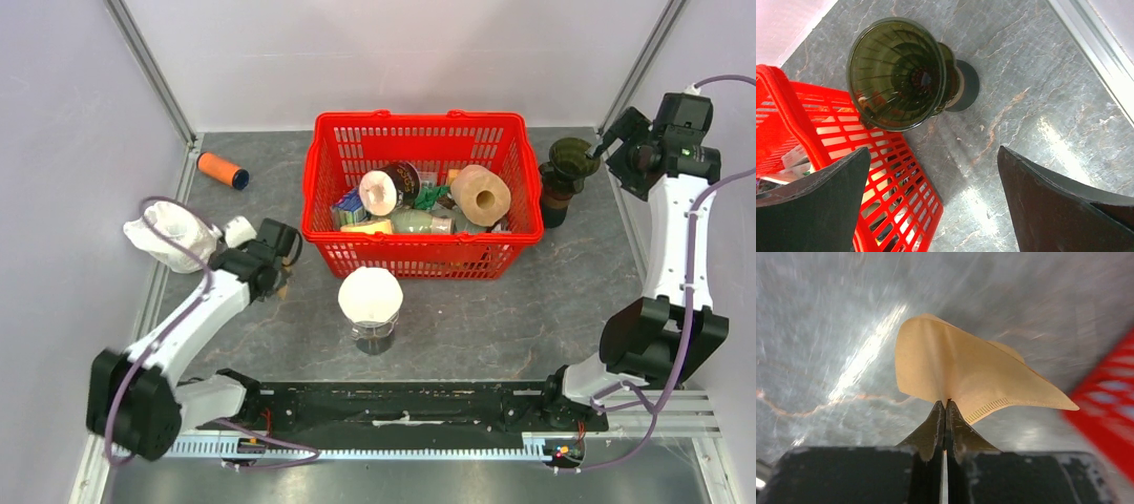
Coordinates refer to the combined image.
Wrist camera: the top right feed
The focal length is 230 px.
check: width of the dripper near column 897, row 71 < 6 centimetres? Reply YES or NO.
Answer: NO
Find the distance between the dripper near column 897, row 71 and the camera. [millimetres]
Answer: 268 millimetres
